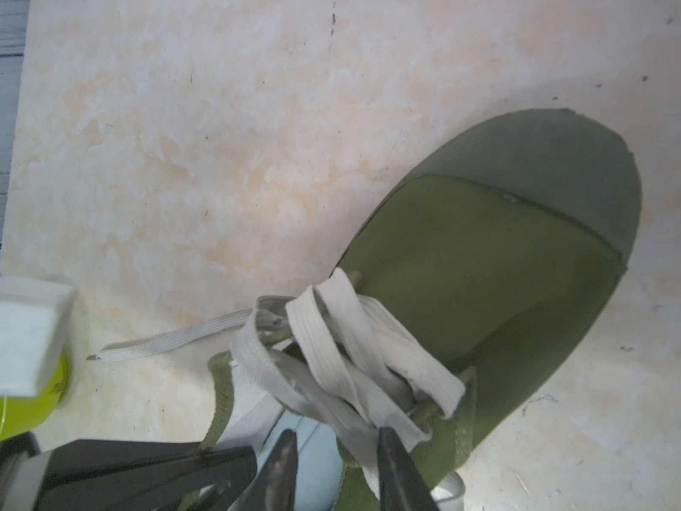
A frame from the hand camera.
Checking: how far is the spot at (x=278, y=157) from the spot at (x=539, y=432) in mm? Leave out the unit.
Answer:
217
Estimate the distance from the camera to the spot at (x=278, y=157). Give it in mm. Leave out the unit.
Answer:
209
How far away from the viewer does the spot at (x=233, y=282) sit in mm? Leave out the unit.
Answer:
218
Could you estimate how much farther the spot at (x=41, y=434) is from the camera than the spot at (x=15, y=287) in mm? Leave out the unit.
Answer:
230
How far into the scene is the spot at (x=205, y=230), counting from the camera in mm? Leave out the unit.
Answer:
233
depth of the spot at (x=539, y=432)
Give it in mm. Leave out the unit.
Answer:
138
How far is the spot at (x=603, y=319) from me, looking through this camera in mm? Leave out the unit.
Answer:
132
